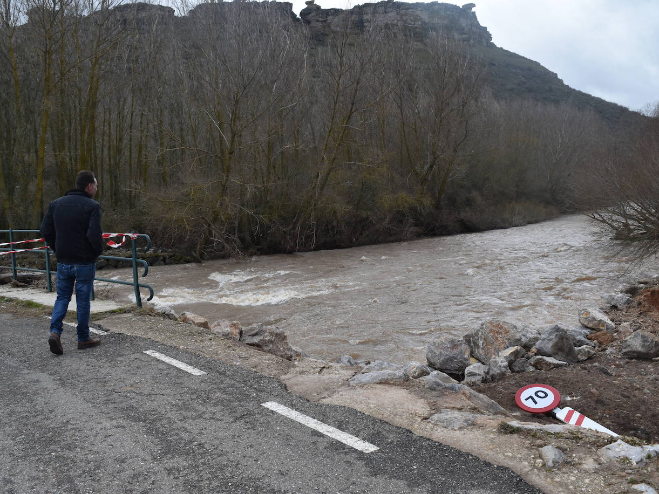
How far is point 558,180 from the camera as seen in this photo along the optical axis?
44.0m

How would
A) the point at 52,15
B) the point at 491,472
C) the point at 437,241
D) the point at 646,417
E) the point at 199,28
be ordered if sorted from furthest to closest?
1. the point at 437,241
2. the point at 199,28
3. the point at 52,15
4. the point at 646,417
5. the point at 491,472

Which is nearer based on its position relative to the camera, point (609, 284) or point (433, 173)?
point (609, 284)

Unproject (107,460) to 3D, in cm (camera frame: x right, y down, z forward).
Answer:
(-146, 140, 347)

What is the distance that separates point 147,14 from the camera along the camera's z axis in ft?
90.9

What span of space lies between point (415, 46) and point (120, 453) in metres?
35.3

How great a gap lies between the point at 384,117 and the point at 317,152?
6.46 m

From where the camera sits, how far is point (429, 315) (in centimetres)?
1284

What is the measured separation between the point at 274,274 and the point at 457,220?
17.8 metres

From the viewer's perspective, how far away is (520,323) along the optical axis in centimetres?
1180

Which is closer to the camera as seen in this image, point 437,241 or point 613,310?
point 613,310

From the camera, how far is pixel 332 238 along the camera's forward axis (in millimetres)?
28075

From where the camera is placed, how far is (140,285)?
337 inches

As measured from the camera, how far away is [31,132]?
26.8m

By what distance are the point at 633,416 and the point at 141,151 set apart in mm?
29069

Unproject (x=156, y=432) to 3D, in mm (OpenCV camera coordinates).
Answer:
(-1266, 1362, 3879)

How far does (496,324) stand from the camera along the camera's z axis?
8.98m

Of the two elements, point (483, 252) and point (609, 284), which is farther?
point (483, 252)

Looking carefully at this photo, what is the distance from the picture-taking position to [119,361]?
5647 mm

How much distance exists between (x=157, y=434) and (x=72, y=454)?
1.86ft

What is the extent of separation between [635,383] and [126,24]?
86.4ft

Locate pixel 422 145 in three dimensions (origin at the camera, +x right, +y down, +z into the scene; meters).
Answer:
(5.94, -6.49, 34.34)

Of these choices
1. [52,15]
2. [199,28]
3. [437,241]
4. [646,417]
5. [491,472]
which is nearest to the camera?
[491,472]
